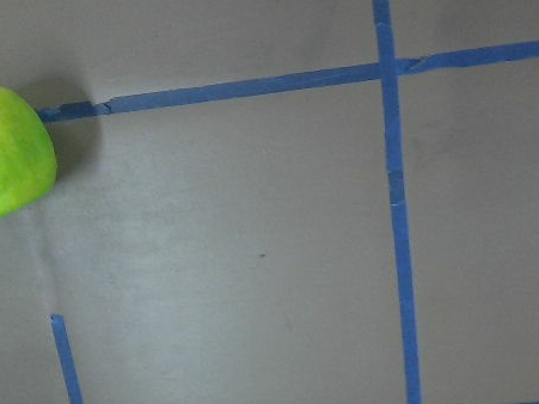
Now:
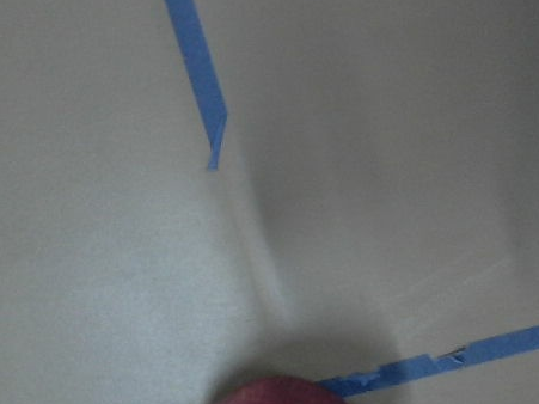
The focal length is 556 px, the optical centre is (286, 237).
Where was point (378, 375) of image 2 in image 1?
[61, 111]
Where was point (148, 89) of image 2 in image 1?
out of view
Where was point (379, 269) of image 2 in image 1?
[63, 39]
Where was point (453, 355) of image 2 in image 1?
[106, 104]
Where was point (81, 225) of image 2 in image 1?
out of view
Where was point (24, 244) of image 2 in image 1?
out of view
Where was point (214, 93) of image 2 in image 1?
out of view
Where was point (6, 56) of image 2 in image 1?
out of view
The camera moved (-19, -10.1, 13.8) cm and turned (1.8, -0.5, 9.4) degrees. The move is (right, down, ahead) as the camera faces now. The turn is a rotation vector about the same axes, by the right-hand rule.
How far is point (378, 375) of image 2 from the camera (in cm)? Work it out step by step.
Match in image 1: (61, 111)
Lens distortion: small
Without the rotation = (61, 111) rotated by (-1.8, 0.5, -9.4) degrees = (52, 167)
Disparity in x = 52 - 378 = -326 px
Pixels from centre = 52 - 286 = -234 px
Depth = (focal length · move right - pixels from centre · move ahead) / disparity = (556 · (-19) - (-234) · 13.8) / (-326) = (-10564 - (-3229.2)) / (-326) = -7334.8 / (-326) = 22.5 cm
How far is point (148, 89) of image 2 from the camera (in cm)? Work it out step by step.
Match in image 1: out of view, so can't triangulate
Estimated depth ≈ 20.4 cm
